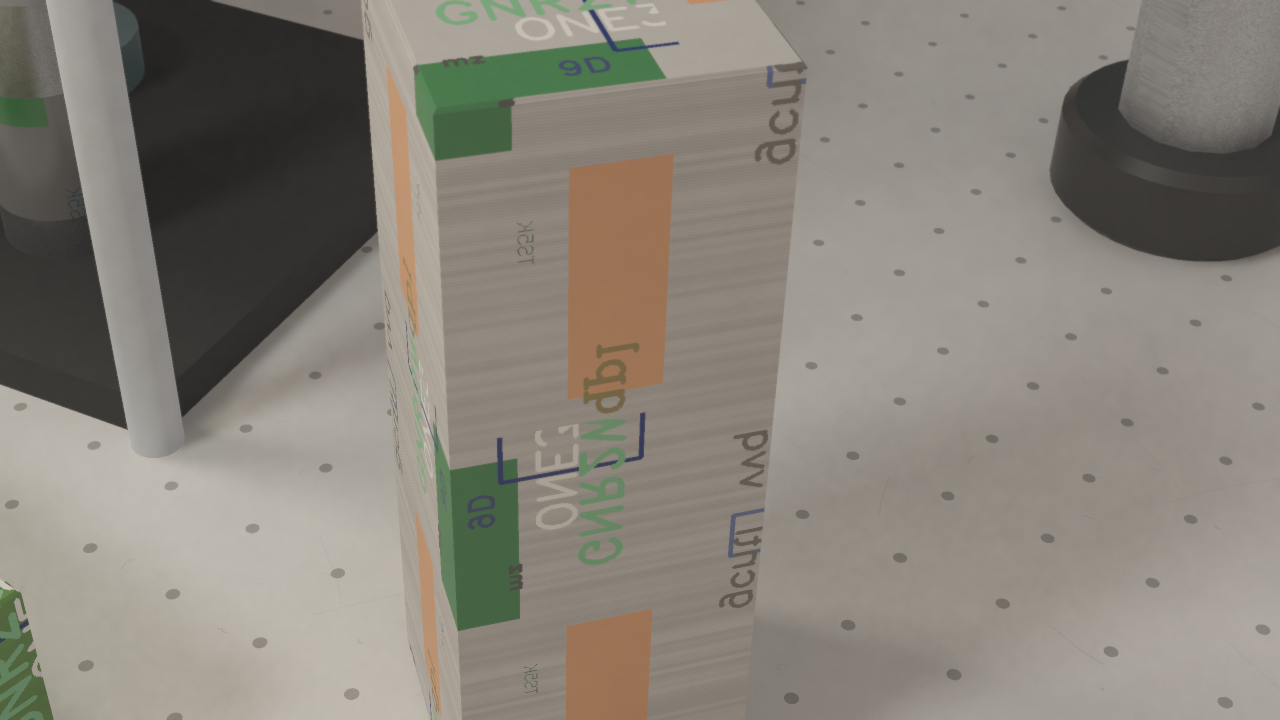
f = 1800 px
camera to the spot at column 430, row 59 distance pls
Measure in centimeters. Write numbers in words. thirty-two centimetres
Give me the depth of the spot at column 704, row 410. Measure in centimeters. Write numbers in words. thirty-six centimetres
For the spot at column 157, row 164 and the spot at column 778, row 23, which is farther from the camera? the spot at column 778, row 23
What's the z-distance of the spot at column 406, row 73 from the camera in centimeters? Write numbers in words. thirty-two centimetres
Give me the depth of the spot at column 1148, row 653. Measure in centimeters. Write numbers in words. forty-nine centimetres
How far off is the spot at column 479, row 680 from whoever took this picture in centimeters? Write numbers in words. thirty-nine centimetres
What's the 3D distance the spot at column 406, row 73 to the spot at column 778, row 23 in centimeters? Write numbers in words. forty-six centimetres
